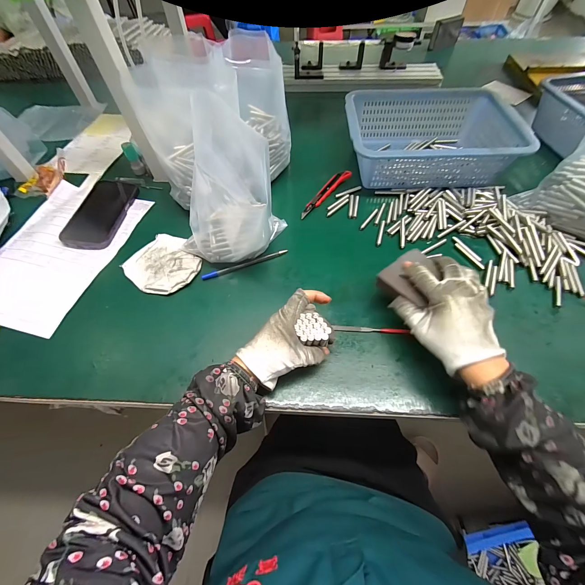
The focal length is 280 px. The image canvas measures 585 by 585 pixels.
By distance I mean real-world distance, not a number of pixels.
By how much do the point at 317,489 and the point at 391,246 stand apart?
387 millimetres

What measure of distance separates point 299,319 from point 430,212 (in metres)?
0.34

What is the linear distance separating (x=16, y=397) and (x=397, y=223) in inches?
23.72

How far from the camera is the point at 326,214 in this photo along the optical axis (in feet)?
1.68

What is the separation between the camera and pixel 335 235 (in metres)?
0.48

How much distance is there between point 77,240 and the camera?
0.48 meters

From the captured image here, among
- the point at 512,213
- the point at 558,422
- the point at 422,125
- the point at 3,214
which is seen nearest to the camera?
the point at 558,422

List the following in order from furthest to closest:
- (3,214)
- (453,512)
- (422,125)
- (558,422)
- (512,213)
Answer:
(453,512)
(422,125)
(3,214)
(512,213)
(558,422)

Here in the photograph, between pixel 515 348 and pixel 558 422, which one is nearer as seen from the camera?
pixel 558 422

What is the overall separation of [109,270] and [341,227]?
39.9 cm

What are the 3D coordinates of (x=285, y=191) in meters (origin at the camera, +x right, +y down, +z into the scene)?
(-0.015, -0.220, 0.604)

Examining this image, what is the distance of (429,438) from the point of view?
91.7cm

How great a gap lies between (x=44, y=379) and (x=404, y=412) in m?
0.45

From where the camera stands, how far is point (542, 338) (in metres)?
0.38

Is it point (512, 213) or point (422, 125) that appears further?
point (422, 125)

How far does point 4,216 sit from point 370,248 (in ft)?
2.23

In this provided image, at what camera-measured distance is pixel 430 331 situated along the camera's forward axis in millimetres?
307

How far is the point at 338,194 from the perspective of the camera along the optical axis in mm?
542

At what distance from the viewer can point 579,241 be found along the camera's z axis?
18.03 inches

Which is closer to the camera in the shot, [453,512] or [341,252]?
[341,252]

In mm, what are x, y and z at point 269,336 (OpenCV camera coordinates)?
(-26, 50, 318)

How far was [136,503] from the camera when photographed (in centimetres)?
23.3

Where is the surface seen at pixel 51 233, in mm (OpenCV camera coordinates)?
(-428, -106, 495)
